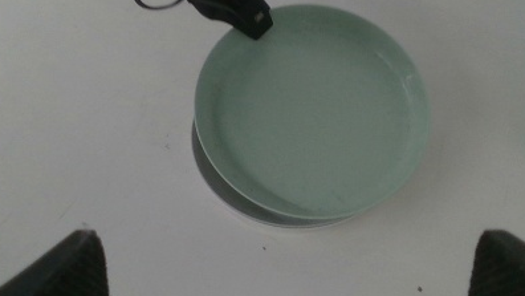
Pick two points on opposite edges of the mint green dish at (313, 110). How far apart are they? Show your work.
Actual size ≈ 18.5 cm
Edges: (211, 163), (411, 63)
Size in the image = √((411 − 211)² + (163 − 63)²) = 224 px
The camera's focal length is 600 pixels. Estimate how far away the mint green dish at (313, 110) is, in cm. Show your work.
Distance = focal length × actual size ÷ size in the image = 600 × 18.5 ÷ 224 = 49.6 cm
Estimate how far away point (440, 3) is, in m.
0.605
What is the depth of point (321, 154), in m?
0.479
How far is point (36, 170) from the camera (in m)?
0.538
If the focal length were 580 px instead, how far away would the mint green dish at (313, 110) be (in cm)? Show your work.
Distance = focal length × actual size ÷ size in the image = 580 × 18.5 ÷ 224 = 47.9 cm
